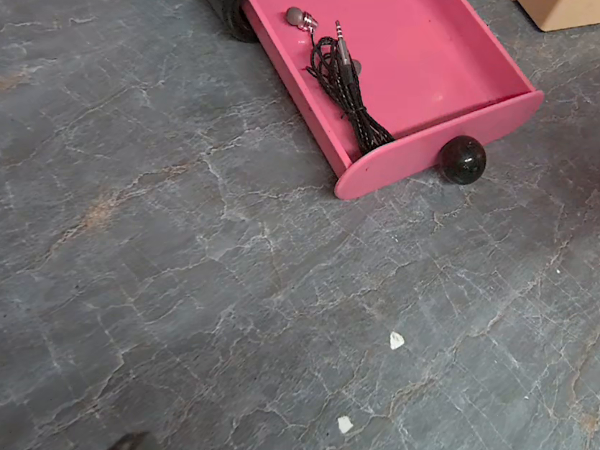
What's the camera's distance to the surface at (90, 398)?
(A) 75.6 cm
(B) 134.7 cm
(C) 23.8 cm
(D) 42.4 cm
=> C
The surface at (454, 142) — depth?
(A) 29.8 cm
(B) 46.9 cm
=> A
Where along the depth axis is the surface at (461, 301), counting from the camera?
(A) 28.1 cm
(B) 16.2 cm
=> A
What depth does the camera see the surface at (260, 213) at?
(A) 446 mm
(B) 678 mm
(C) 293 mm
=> C
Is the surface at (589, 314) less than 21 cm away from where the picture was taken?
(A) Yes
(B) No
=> B
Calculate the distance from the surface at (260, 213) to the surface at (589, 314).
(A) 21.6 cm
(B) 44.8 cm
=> A
